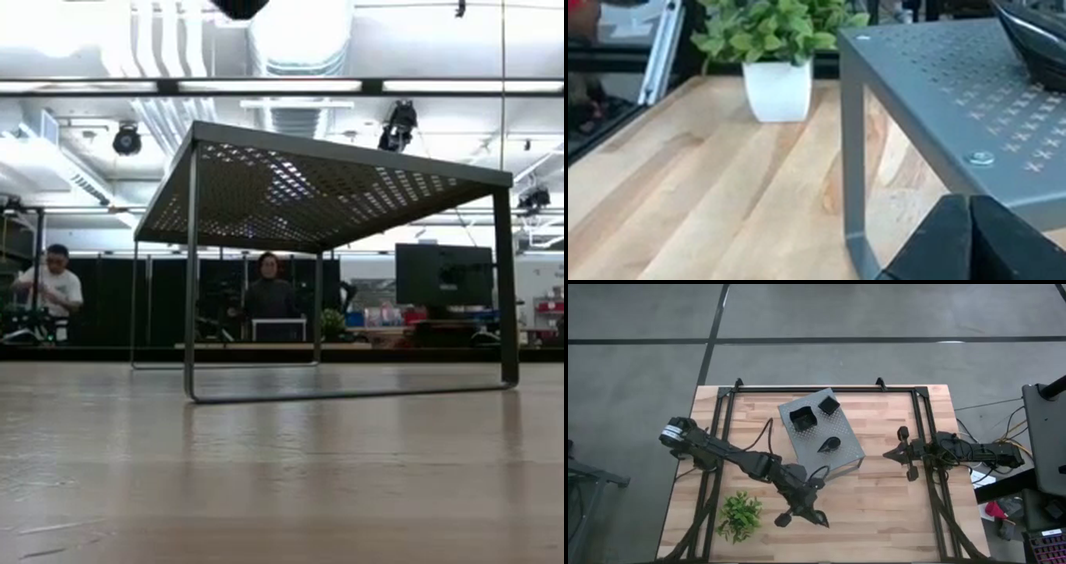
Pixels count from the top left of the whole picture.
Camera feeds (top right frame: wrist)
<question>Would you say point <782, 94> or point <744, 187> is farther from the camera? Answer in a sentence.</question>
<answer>That's point <782, 94>.</answer>
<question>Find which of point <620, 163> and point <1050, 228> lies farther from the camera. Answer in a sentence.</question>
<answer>Point <620, 163>, it's more distant.</answer>
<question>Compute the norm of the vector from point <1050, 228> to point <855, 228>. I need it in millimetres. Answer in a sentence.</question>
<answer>That's roughly 261 millimetres.</answer>
